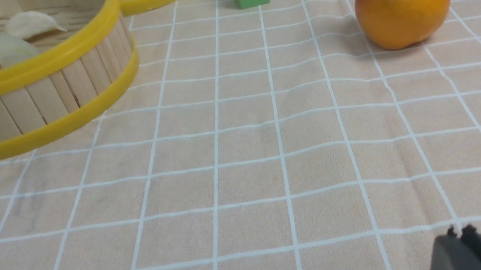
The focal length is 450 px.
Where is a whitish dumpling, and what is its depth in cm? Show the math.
Pixel: (31, 23)
Edge pixels: (32, 11), (37, 34)
Span in pixels = √((37 - 32)² + (34 - 11)²) = 24 px
Actual span ≈ 2.2 cm
Depth = focal length · actual span / span in pixels = 450 · 2.2 / 24 = 41.3 cm
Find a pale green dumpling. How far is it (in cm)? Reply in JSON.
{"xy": [16, 50], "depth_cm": 38.0}
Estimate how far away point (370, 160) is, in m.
0.307
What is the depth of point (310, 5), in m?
0.491
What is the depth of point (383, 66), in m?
0.390
